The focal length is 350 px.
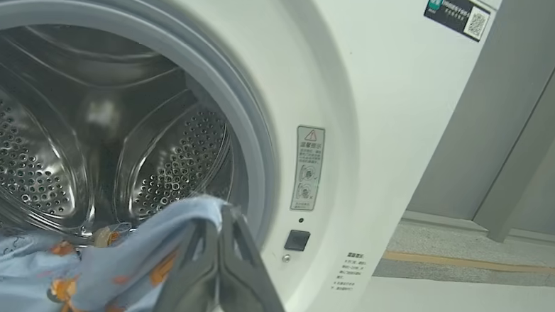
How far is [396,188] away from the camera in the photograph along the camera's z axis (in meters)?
0.350

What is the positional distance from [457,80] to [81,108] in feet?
1.722

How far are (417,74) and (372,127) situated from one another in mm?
55

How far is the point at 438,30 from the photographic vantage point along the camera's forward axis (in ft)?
0.967

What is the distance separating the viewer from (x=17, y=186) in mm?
559

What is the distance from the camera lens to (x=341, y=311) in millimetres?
393

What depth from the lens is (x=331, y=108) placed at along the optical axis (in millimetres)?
302

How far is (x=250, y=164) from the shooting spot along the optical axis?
0.293 meters

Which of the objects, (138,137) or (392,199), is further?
(138,137)

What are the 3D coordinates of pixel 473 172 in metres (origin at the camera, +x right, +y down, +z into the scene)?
(0.934, 0.085, 1.804)

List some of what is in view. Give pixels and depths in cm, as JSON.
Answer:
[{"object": "clothes", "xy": [16, 293], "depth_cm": 22.0}, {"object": "steel drum", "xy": [16, 143], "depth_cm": 53.7}]

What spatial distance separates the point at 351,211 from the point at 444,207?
1673mm

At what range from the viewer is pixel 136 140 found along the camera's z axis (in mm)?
605

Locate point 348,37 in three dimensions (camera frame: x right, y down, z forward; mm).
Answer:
(51, -85, 268)

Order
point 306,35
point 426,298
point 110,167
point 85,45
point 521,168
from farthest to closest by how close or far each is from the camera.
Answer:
point 521,168, point 426,298, point 110,167, point 85,45, point 306,35

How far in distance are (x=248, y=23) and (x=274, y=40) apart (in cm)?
2.4

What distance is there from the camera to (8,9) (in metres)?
0.193

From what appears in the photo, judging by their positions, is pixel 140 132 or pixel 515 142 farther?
pixel 515 142
